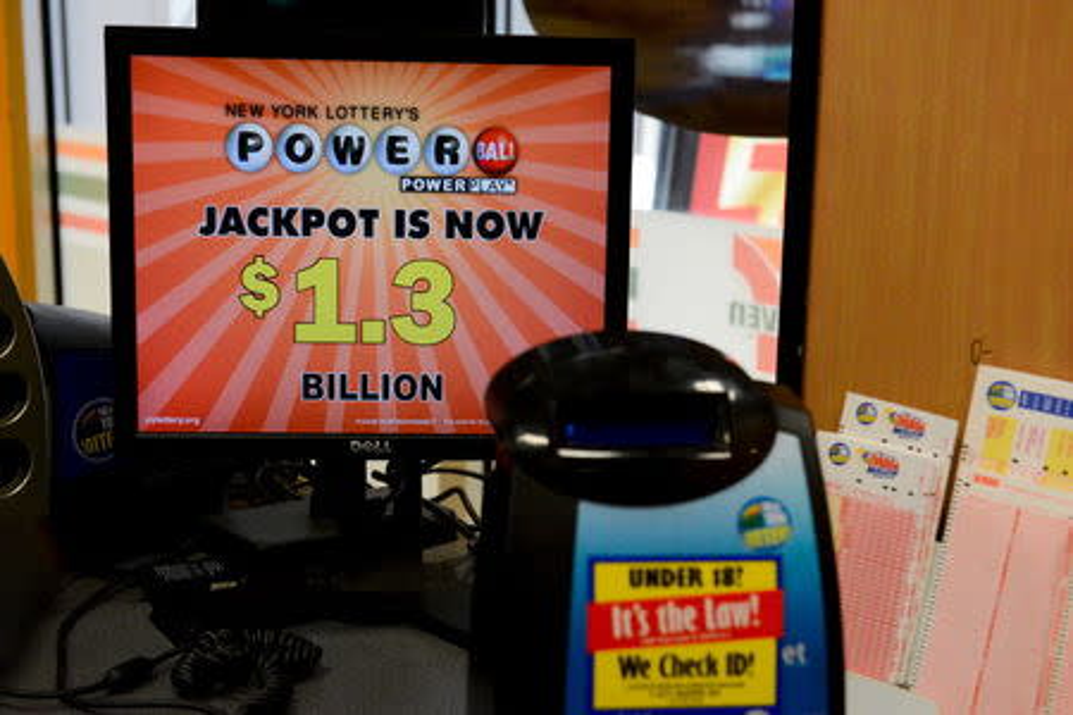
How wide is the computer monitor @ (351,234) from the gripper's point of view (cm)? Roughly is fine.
39

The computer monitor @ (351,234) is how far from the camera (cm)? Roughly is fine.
139

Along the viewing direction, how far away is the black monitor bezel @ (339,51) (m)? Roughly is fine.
1.37

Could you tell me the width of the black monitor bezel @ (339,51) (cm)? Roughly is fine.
40

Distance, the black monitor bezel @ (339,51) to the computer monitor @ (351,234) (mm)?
133

